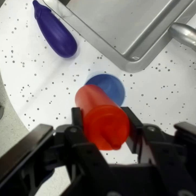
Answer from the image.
Looking through the camera, the surface at (126, 161) is about thirty-two centimetres away.
A straight line from the surface at (38, 120) to the red bottle at (103, 115) would be eighteen centimetres long.
The camera sees the surface at (38, 120) at a depth of twenty-nine centimetres.
The distance of the surface at (126, 161) from the surface at (183, 14) is about twenty-two centimetres.
The surface at (49, 50) and the surface at (166, 75) are seventeen centimetres apart.
The direct distance between the surface at (27, 36) and the surface at (139, 167) works out to twenty-four centimetres.
From the lens, the red bottle at (103, 115) is about fourteen centimetres away.
